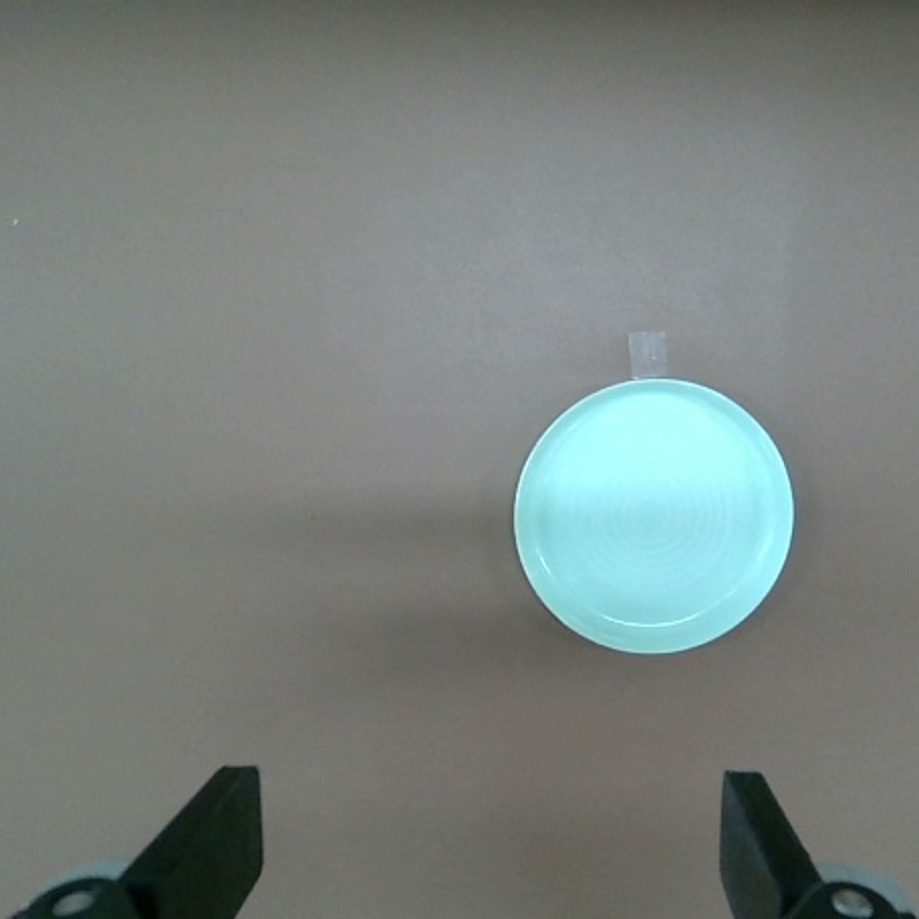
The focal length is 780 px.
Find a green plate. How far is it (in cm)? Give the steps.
Location: (653, 512)
Opposite edges: (514, 515), (793, 515)
Size in the image = 793 - 514 = 279 px
Actual size ≈ 18.5 cm
Depth = focal length · actual size / size in the image = 780 · 18.5 / 279 = 51.7 cm
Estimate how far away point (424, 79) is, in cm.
48.8
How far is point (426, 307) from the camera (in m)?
0.509
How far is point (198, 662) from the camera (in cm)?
54.5
